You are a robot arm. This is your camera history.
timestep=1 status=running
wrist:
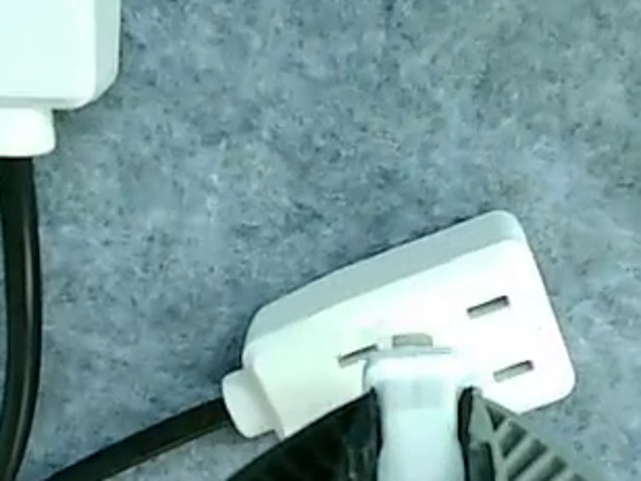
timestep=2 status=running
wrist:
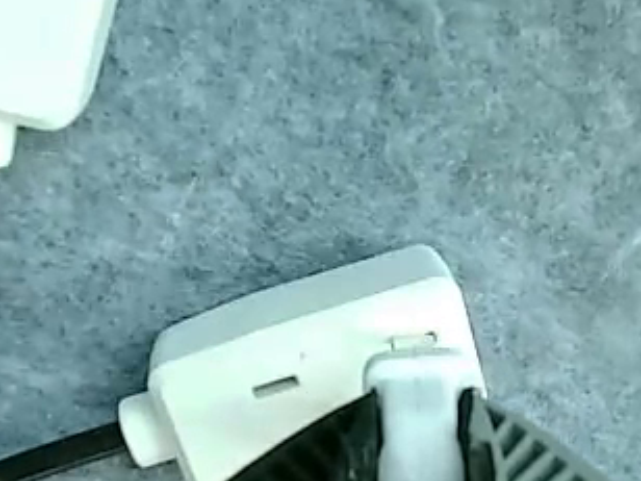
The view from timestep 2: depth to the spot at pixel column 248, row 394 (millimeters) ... 156
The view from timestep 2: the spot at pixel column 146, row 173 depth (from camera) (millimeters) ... 158
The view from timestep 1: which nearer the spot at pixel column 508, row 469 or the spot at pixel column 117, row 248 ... spot at pixel column 508, row 469
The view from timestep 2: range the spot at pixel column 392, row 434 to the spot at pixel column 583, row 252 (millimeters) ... 58
